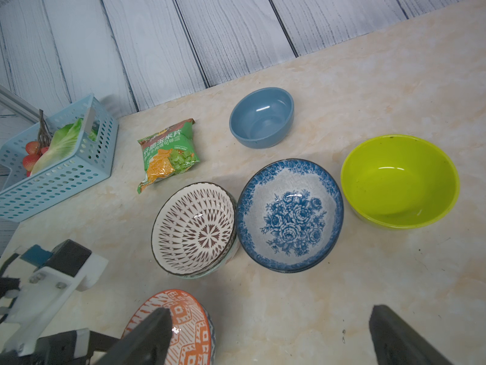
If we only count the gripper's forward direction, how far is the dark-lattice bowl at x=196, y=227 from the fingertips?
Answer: 172 mm.
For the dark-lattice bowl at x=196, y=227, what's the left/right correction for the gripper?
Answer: Left by 102 mm.
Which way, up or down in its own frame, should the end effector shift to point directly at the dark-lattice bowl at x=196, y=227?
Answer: Down.
